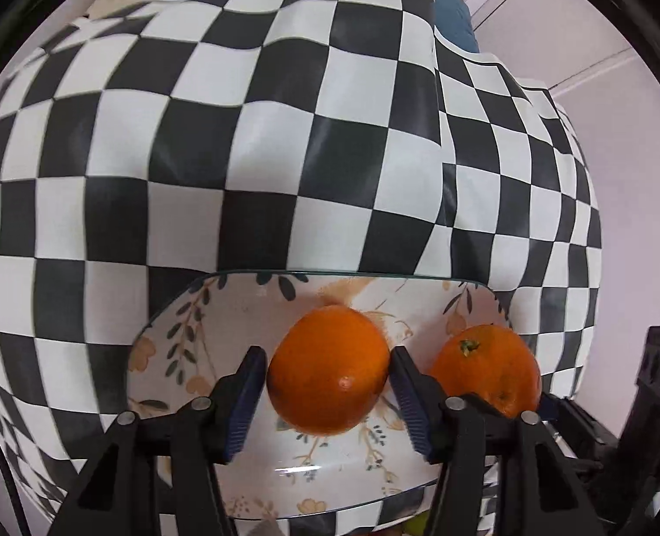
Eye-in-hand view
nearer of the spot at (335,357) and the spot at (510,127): spot at (335,357)
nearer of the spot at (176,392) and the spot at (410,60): spot at (176,392)
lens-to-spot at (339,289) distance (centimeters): 15.0
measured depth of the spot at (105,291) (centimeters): 10.7
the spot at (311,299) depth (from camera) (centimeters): 14.6
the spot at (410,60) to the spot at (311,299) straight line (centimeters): 20.4
